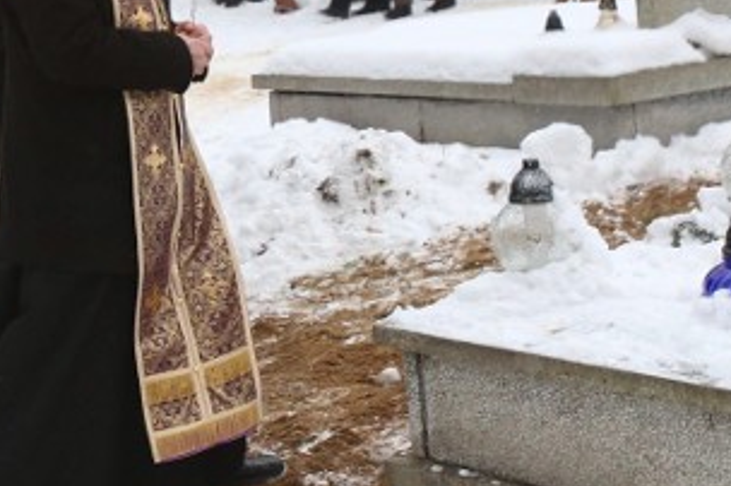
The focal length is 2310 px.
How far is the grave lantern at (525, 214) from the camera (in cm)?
591.4
